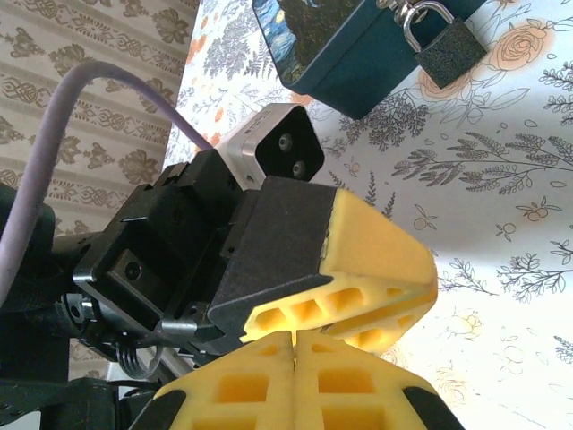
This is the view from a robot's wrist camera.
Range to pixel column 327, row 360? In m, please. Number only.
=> 0.074
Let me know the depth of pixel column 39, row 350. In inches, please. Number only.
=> 6.6
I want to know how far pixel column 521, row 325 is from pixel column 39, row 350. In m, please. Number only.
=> 0.238
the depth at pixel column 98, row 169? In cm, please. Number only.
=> 62.3
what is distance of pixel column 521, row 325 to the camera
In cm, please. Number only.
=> 17.4
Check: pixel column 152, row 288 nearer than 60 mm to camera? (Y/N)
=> N.
